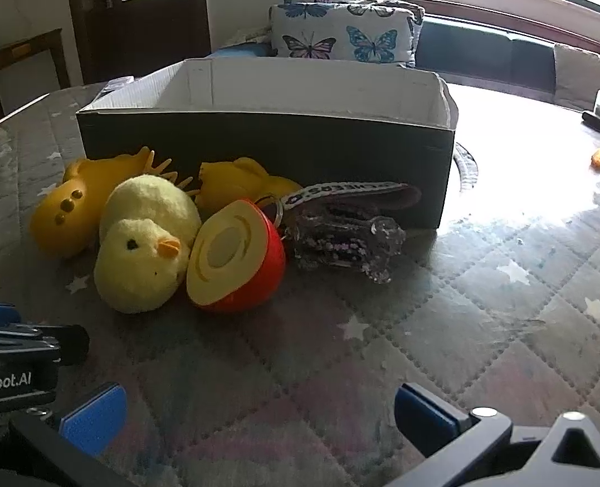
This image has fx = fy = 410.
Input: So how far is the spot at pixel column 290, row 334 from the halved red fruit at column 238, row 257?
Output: 45 millimetres
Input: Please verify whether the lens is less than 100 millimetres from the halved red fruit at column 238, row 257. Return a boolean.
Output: false
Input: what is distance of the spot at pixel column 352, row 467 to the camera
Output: 140 millimetres
